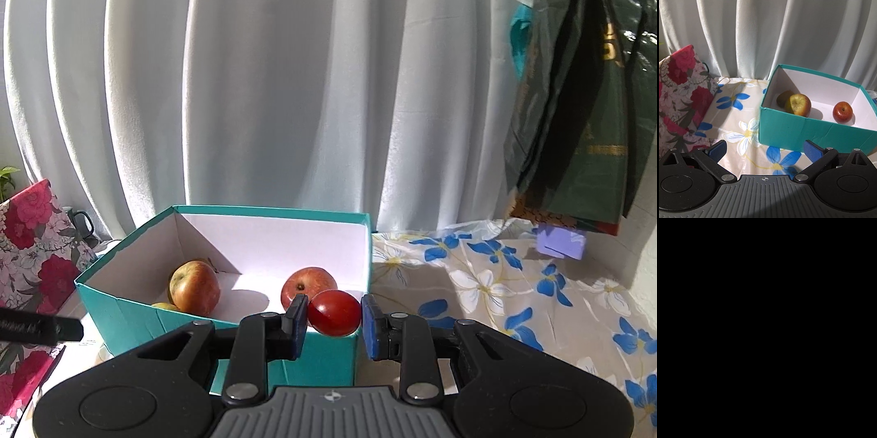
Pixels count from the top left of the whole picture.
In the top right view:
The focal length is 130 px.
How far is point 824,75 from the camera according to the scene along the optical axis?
0.341 meters

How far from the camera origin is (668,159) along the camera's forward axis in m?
0.067

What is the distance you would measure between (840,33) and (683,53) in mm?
536

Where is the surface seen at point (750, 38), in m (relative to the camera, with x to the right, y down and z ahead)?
(-0.056, -0.232, 0.362)

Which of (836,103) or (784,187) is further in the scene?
(836,103)

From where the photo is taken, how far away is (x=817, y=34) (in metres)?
0.367

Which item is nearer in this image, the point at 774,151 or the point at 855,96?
the point at 774,151

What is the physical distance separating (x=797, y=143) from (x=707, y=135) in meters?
0.211

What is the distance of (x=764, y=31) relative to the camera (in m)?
0.356

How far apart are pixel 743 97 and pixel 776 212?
1.236 ft

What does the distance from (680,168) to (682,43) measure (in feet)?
1.714

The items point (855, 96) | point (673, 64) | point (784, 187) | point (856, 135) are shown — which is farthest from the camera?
point (855, 96)

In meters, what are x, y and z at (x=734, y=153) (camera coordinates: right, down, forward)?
(-0.071, 0.097, 0.252)

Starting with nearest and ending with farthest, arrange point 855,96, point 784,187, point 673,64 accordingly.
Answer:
point 784,187 → point 673,64 → point 855,96

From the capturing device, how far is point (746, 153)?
0.251m

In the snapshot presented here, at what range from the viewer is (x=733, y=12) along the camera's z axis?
1.072 feet

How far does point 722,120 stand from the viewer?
321 mm

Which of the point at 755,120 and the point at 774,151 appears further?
the point at 755,120

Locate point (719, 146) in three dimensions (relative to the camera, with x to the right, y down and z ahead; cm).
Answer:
(-4.7, 3.7, 11.2)

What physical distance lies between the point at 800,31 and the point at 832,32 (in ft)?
0.431

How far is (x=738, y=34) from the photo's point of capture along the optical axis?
0.349m

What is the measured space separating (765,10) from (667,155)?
1.392 feet

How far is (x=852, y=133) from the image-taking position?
192mm
